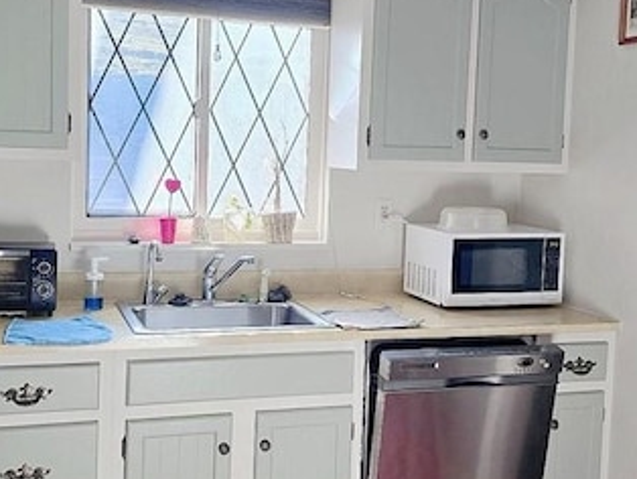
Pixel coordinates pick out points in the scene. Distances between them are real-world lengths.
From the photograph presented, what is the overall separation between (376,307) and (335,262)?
1.11ft

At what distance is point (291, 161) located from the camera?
10.7 ft

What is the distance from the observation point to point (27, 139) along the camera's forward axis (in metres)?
2.57

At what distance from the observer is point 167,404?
8.04ft

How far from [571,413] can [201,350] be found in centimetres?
129

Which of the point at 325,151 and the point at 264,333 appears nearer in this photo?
the point at 264,333

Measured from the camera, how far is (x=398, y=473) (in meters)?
2.64

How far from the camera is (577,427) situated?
2.90 meters

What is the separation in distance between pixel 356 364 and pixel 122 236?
99cm

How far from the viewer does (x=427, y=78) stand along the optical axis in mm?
2946

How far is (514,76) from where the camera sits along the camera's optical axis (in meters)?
3.04

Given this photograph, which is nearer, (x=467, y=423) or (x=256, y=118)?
(x=467, y=423)

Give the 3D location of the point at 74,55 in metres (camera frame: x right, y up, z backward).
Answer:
(-0.82, 0.62, -2.85)

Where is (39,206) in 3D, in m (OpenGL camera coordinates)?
(-0.94, 0.11, -2.86)

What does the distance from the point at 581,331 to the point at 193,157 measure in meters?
1.49

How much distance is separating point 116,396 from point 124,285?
63cm

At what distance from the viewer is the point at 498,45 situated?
3.01 meters

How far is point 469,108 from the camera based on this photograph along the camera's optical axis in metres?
3.01

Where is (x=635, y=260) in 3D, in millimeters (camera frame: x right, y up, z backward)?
(1037, -69, -2803)

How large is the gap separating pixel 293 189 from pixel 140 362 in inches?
43.1

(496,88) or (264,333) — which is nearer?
(264,333)
